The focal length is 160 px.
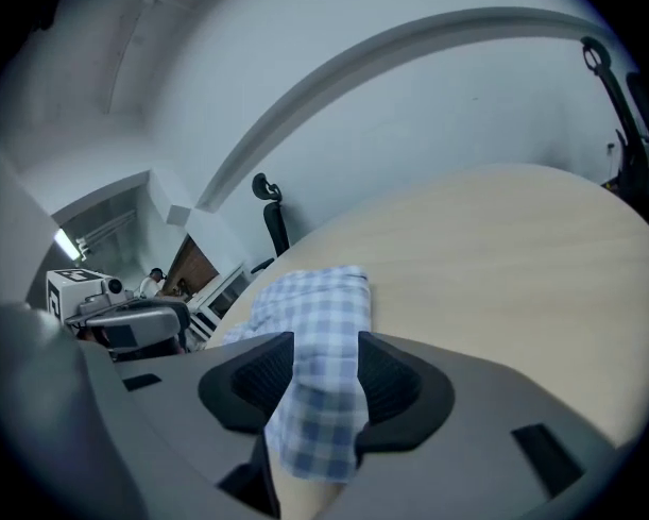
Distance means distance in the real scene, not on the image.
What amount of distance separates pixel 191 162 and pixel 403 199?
65.27 inches

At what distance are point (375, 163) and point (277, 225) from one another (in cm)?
69.8

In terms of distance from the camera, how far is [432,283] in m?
0.167

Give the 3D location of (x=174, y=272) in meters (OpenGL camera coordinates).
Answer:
(-3.246, -0.311, -2.749)

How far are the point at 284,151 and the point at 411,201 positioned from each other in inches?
37.55

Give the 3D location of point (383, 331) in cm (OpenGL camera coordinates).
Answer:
(6.3, -7.5, -15.8)

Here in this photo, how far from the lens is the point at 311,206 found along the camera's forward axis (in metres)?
1.137

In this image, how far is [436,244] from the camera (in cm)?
21.7

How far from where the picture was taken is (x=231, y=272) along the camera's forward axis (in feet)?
4.139

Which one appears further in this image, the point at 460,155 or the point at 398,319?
the point at 460,155

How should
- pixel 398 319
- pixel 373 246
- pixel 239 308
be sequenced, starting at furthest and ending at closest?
pixel 239 308
pixel 373 246
pixel 398 319

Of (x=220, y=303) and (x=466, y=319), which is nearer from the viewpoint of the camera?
(x=466, y=319)

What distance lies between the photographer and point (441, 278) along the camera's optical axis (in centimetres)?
16.4

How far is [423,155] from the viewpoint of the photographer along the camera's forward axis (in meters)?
0.751

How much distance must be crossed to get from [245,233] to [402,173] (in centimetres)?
140.4

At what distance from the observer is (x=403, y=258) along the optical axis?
237mm

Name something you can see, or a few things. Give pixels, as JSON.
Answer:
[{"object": "pants", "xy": [316, 302]}]

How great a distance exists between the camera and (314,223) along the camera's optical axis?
47.51 inches
